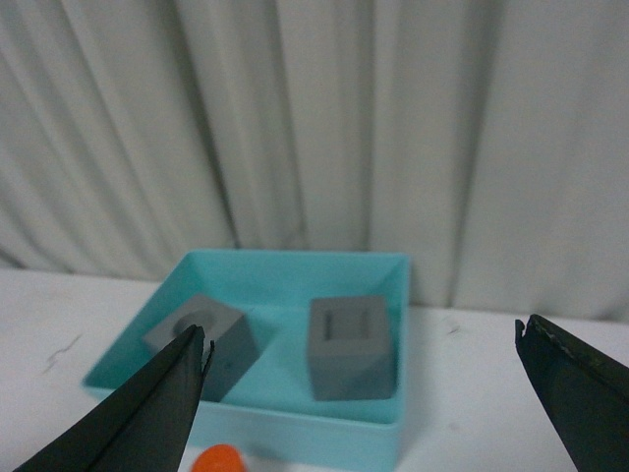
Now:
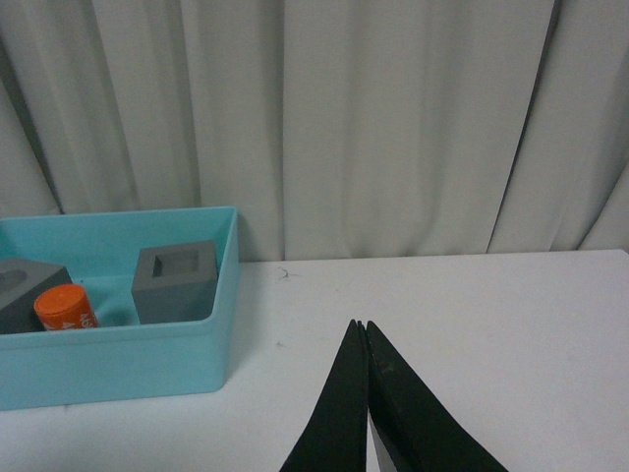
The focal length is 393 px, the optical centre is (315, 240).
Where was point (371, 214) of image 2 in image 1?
[569, 272]
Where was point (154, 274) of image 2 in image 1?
[327, 337]
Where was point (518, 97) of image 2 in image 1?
out of view
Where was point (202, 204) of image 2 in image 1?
[372, 247]
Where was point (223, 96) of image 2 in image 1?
[410, 147]
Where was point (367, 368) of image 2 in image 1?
on the gripper
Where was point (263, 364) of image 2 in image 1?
[437, 447]
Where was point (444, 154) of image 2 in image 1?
out of view
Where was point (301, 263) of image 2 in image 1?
[472, 314]
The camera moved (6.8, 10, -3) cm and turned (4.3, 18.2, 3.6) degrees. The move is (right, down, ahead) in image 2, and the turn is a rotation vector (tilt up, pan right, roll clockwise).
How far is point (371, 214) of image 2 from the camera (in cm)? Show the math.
In image 1: (569, 272)
Lens distortion: small
Corrected for the turn = (569, 272) rotated by (-4.3, -18.2, -3.6) degrees = (421, 285)
Disparity in y = 285 - 214 = 71 px
Pixels from centre = 285 - 240 = 45 px
Depth = (focal length * move down - pixels from centre * move ahead) / disparity = (393 * 10 - 45 * (-3)) / 71 = (3930 - (-135)) / 71 = 4065 / 71 = 57.3 cm
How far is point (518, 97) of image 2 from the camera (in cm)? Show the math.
In image 1: out of view, so can't triangulate
Depth by eye: about 46.3 cm
